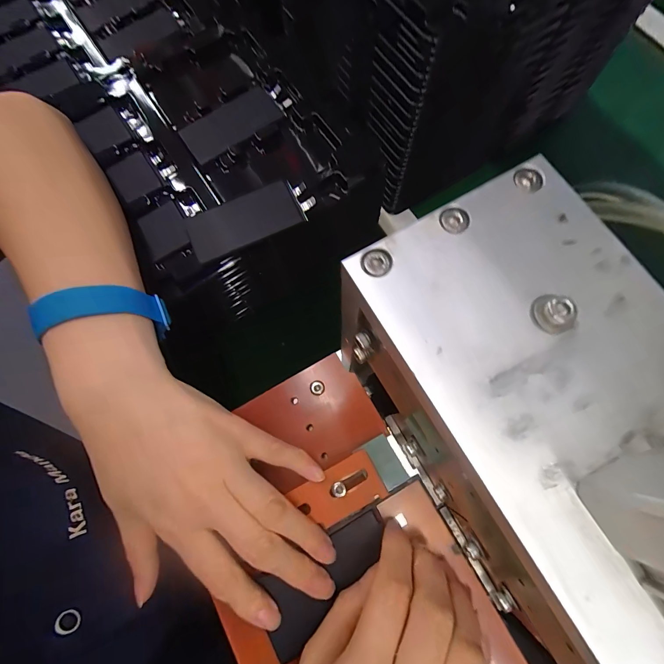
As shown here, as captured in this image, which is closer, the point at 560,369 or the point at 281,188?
the point at 560,369

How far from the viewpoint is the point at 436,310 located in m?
0.106

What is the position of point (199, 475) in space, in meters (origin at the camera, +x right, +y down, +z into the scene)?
(-0.069, 0.075, 0.183)

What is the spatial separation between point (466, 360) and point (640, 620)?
0.239 ft

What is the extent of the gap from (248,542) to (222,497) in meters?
0.027

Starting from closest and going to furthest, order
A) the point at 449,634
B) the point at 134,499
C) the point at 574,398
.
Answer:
the point at 574,398, the point at 449,634, the point at 134,499

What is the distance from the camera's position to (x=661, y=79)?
398 millimetres

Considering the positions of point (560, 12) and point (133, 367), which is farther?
point (560, 12)

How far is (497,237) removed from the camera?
0.114m

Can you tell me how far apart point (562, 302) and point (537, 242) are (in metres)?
0.023

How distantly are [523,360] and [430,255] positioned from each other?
4.2 cm

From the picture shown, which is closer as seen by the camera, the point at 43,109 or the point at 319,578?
the point at 319,578

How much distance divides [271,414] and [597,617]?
180 mm

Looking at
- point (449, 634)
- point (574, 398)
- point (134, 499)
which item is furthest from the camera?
point (134, 499)

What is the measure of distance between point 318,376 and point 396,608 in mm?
128

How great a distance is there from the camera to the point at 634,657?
83mm

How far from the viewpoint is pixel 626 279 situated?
0.354ft

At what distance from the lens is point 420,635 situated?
0.511 ft

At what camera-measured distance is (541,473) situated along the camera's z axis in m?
0.094

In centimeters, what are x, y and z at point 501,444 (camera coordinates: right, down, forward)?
(4.6, 3.1, 9.7)

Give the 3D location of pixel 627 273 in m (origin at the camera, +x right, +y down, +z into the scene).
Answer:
(0.091, -0.018, 0.109)

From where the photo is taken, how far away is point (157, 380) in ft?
0.676

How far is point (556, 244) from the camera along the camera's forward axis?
111mm
